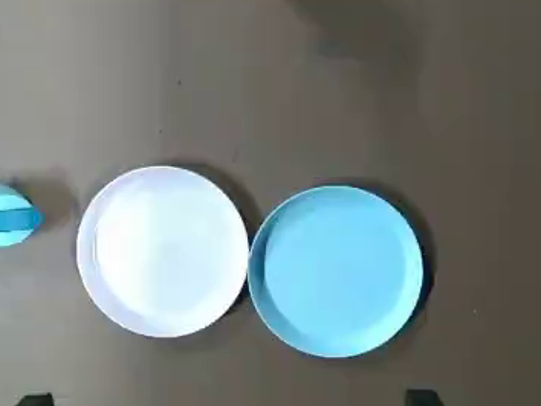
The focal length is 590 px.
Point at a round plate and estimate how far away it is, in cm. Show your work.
Pixel: (162, 244)
Edge pixels: (77, 251), (246, 251)
Size in pixels = 246 - 77 = 169 px
True size ≈ 18.2 cm
Depth = focal length * true size / size in pixels = 590 * 18.2 / 169 = 63.5 cm
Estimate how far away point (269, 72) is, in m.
0.626
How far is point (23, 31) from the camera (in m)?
0.632
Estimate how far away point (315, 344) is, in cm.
63.9
